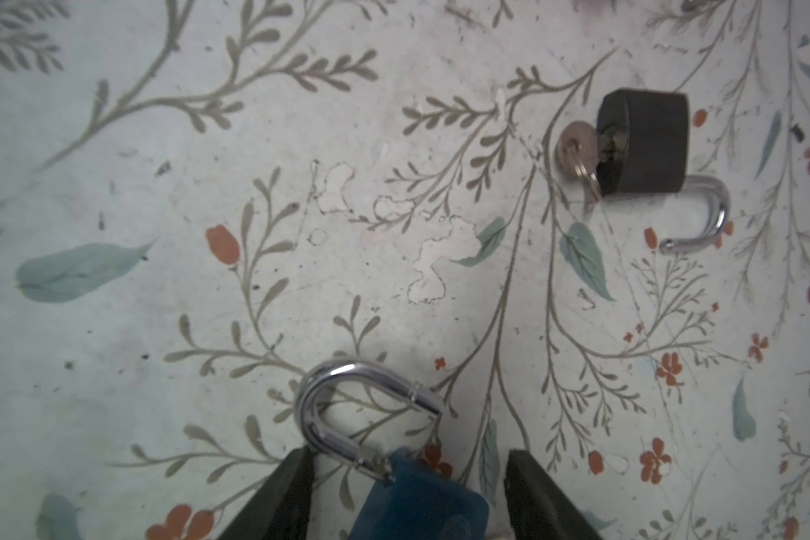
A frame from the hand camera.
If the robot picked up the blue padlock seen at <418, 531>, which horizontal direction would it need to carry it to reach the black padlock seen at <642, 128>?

right

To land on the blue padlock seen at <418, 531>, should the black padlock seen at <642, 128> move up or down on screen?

down

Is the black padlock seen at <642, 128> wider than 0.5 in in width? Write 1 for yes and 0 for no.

1

